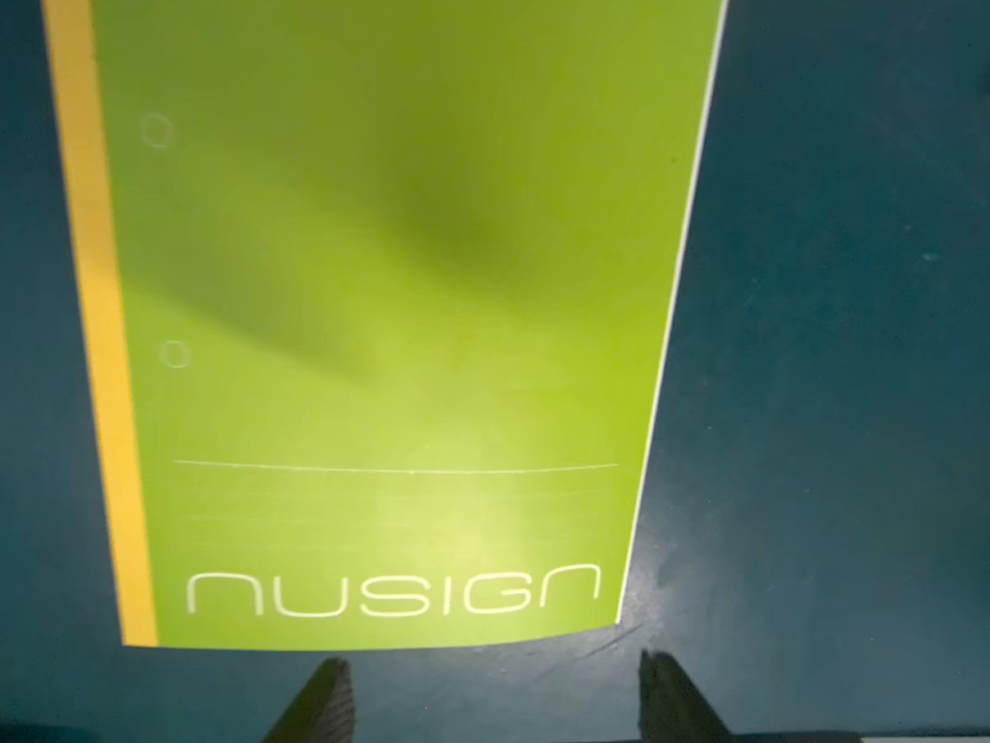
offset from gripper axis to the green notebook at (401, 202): 2.6 centimeters left, then 5.2 centimeters up
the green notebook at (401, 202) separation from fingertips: 9.9 centimeters
